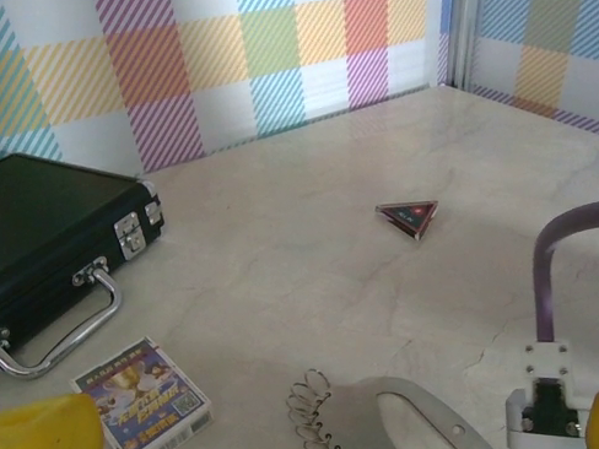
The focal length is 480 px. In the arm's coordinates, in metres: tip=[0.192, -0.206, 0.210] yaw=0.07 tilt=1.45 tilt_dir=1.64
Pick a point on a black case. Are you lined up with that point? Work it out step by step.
Black case: at (36, 218)
Spot straight below the gripper: below the picture
Error right in the picture ≈ -0.267 m
Error up in the picture ≈ 0.301 m
Picture right, in the arm's axes = (cos(yaw), sin(yaw)) = (cos(0.07), sin(0.07)) = (0.998, 0.070)
Picture up, in the arm's axes = (-sin(yaw), cos(yaw)) = (-0.070, 0.998)
Move = error right · picture right + error up · picture up = -0.267 · (0.998, 0.070) + 0.301 · (-0.070, 0.998) = (-0.288, 0.282) m
New position = tip + move = (0.192, -0.206) + (-0.288, 0.282) = (-0.096, 0.076) m
Length of the move = √((-0.288)² + 0.282²) = 0.403 m
Lined up (within 0.02 m)? 0.403 ≥ 0.02, so no
